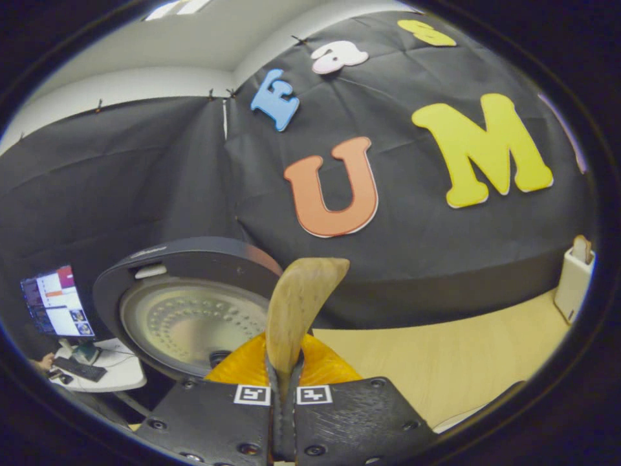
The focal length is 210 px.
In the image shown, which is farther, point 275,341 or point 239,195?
point 239,195

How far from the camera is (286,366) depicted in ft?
0.278

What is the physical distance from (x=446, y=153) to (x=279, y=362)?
2.050ft

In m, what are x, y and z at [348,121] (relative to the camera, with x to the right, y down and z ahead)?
(0.138, -0.420, 0.613)

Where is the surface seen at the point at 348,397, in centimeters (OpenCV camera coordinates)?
(1.8, 7.0, 5.7)

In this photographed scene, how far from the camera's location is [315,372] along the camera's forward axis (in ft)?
0.269

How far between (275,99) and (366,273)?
0.875 m

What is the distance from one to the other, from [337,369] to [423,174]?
0.586 meters

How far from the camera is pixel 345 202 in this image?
0.667m

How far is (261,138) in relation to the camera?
2.773ft

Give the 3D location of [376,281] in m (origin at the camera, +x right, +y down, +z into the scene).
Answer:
(0.211, 0.167, 0.633)

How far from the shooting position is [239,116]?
90.9cm

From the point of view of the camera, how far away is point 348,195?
65.8 centimetres

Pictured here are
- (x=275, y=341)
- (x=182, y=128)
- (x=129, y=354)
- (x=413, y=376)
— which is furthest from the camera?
(x=182, y=128)

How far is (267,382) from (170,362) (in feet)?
0.719

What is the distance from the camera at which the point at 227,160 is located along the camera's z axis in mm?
918

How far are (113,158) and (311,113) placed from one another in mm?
827

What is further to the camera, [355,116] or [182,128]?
[182,128]

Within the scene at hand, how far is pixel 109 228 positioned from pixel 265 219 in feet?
2.215

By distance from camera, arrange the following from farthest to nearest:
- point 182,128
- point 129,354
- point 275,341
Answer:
point 182,128
point 129,354
point 275,341

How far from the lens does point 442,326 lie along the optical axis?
45.8 centimetres

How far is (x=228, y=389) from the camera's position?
0.187ft

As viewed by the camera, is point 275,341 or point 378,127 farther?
point 378,127
